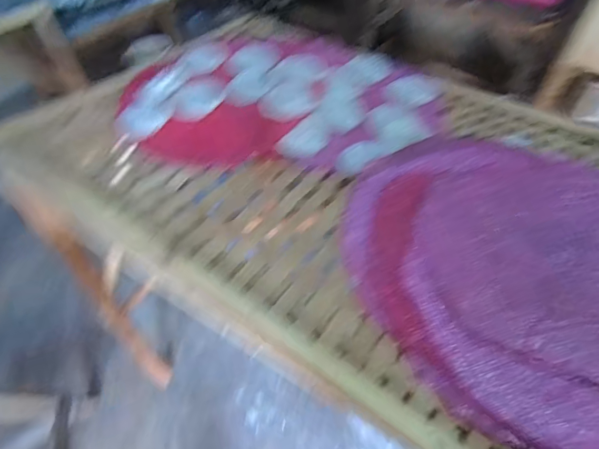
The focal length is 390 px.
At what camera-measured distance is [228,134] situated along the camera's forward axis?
592mm

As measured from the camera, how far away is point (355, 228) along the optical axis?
0.51 m

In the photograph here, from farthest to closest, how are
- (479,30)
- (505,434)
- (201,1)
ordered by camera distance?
(201,1) → (479,30) → (505,434)

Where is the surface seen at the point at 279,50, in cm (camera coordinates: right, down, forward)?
(-3.7, -32.8, 74.1)

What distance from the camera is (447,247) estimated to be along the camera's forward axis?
1.542 ft

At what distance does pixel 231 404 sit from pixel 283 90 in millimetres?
996

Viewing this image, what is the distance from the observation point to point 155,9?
2.01 m

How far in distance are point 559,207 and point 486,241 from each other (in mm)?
131

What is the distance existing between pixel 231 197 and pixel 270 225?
6.5 cm

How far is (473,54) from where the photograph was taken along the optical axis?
6.068 ft

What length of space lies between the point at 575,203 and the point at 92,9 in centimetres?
217.8

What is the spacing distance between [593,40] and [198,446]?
1.98 metres

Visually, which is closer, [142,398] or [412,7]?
[142,398]

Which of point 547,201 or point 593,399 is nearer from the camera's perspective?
point 593,399

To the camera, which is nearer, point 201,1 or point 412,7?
point 412,7

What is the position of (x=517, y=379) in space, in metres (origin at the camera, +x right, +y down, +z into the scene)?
(0.209, 0.148, 0.376)

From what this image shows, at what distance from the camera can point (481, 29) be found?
173.1 cm

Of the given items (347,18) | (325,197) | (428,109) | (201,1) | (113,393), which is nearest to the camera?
(325,197)

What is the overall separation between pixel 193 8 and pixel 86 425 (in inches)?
79.62

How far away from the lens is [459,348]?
1.295 feet

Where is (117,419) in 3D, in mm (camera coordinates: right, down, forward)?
(-557, 599, 1204)

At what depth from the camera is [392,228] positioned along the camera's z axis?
494mm

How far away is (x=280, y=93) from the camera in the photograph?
64.8 cm
